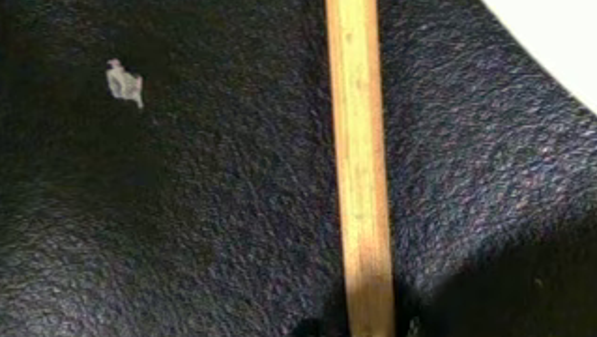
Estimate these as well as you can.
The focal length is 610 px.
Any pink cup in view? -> No
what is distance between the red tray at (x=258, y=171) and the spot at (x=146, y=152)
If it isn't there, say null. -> null
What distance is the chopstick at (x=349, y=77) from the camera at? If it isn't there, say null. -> 87 mm
